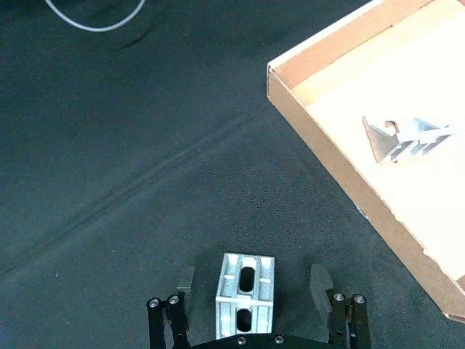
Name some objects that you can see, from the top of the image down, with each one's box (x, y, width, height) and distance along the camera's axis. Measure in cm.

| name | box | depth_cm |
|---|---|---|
| cardboard box | [267, 0, 198, 322] | 24.3 |
| silver metal bracket | [363, 116, 90, 48] | 18.5 |
| silver metal bracket | [216, 253, 59, 86] | 16.7 |

